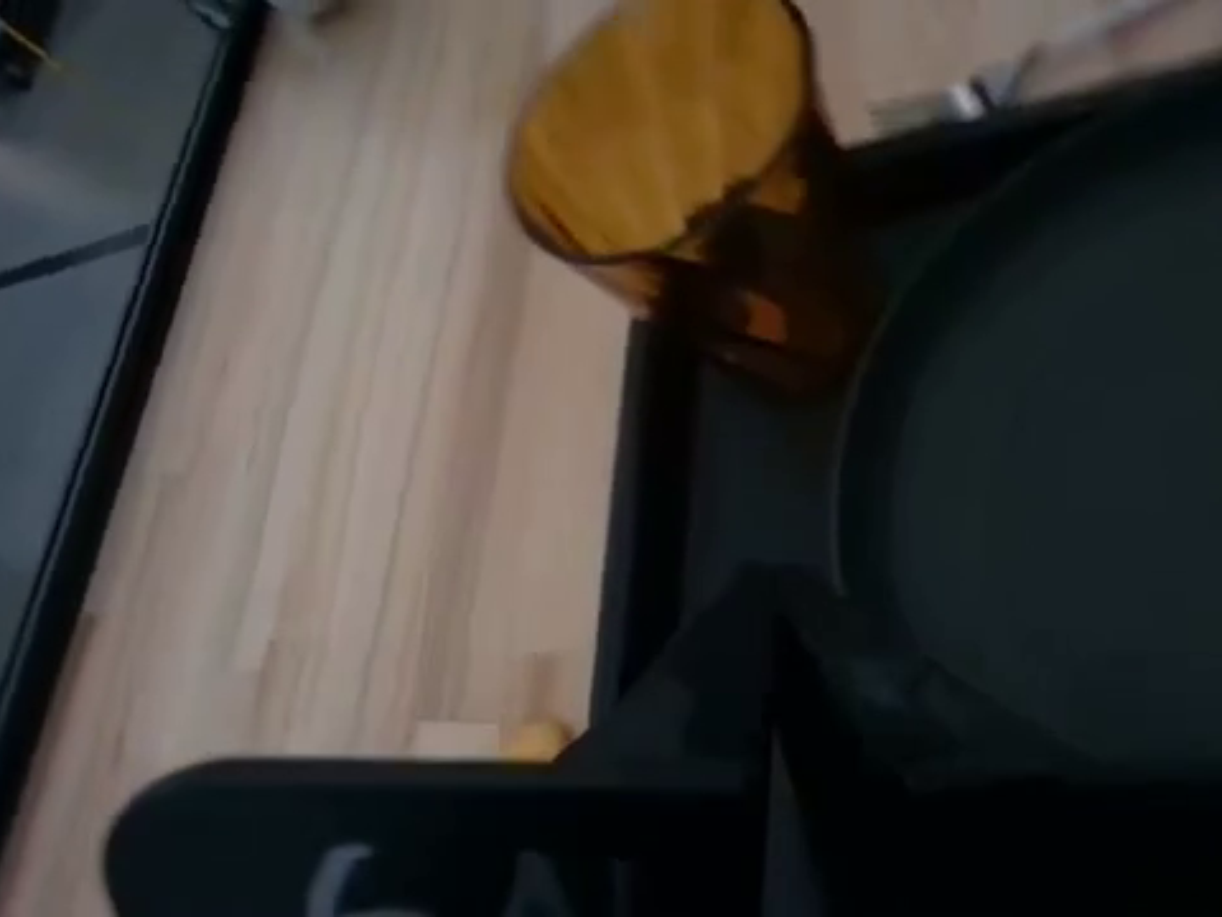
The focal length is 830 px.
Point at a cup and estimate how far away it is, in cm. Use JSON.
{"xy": [675, 156], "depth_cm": 25.4}
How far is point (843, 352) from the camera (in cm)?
28.4
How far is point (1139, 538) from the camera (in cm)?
23.5
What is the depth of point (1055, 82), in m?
0.297
